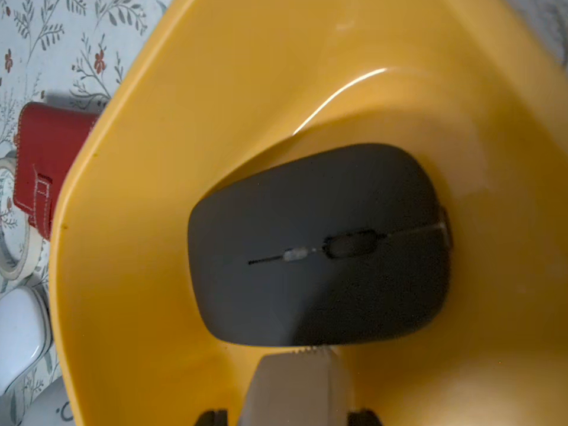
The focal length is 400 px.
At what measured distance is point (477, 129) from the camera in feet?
0.372

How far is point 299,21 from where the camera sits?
0.353 ft

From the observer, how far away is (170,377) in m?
0.161

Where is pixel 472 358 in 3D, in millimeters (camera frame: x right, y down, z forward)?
(56, 41, 119)

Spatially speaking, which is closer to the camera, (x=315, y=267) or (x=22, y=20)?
(x=315, y=267)

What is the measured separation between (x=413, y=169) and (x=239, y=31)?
0.198 ft

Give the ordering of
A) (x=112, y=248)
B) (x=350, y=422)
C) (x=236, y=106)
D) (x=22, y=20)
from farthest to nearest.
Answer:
(x=22, y=20) → (x=112, y=248) → (x=236, y=106) → (x=350, y=422)

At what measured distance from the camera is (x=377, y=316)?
0.393 feet

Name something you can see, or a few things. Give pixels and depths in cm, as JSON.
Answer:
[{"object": "black mouse", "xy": [319, 244], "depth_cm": 12.7}]

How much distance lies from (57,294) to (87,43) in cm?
16.7

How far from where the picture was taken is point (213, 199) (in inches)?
6.04

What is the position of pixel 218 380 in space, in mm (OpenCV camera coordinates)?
(-28, 66, 171)

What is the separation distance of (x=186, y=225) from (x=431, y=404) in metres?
0.113

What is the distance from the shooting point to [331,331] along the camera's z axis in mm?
128

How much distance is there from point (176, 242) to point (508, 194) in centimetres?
12.8

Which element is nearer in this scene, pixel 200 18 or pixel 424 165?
pixel 200 18

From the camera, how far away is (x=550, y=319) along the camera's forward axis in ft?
0.348

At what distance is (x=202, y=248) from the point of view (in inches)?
6.23
